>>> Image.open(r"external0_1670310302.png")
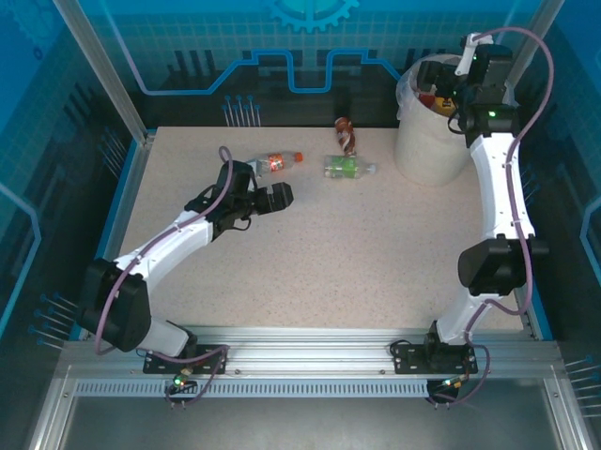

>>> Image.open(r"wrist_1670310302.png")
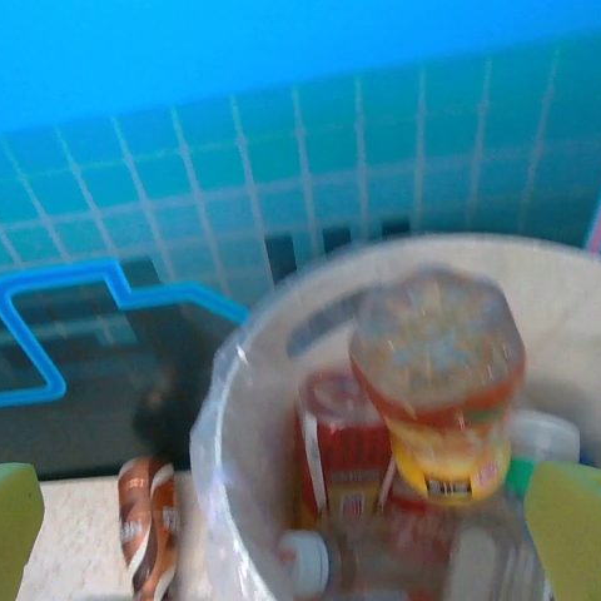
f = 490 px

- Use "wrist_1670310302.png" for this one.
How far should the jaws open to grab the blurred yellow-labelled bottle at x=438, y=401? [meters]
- about 0.057m
